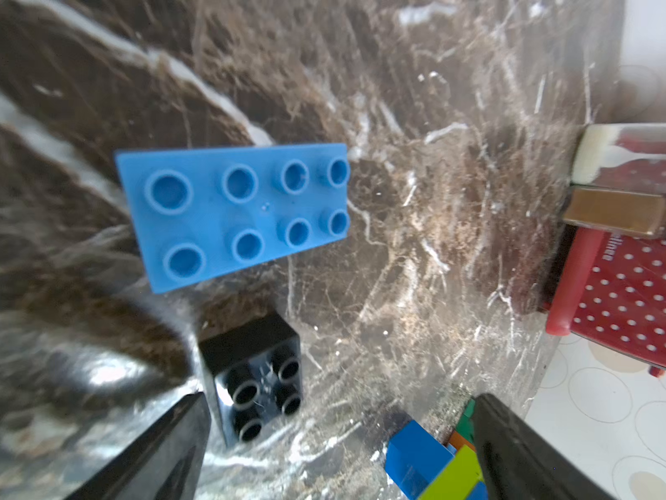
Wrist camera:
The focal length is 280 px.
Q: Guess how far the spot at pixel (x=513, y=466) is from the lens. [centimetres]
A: around 7.3 cm
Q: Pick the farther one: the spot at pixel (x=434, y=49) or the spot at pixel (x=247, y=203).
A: the spot at pixel (x=434, y=49)
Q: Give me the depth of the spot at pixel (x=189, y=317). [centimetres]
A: around 9.7 cm
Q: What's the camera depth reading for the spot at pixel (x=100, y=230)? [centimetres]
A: around 7.6 cm
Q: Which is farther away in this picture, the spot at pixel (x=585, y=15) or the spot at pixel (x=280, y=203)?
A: the spot at pixel (x=585, y=15)
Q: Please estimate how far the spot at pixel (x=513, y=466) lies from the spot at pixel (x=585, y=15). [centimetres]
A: around 33.8 cm
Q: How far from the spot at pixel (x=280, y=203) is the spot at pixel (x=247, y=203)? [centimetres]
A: around 1.0 cm
